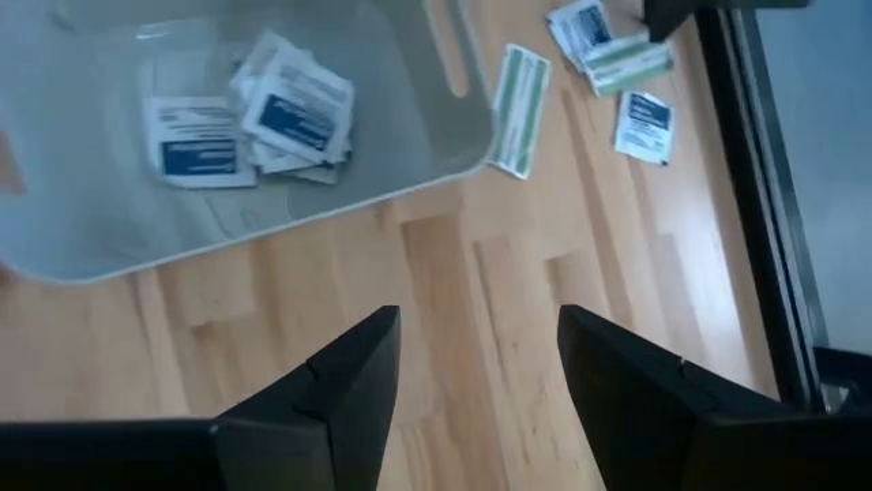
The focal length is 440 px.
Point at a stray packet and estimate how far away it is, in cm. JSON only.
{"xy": [646, 117], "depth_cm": 33.1}
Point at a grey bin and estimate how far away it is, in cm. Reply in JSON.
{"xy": [98, 222], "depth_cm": 22.0}
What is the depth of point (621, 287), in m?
0.316
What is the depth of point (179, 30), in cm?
23.5
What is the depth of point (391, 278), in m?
0.266
